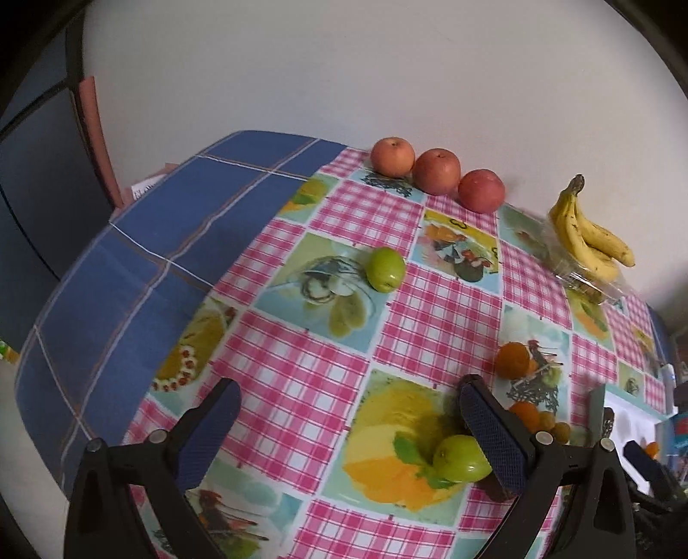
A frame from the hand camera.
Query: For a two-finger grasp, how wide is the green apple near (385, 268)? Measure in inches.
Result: 1.5
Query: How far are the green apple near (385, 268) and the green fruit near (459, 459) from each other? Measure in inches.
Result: 6.9
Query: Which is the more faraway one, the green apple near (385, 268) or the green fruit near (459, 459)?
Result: green apple
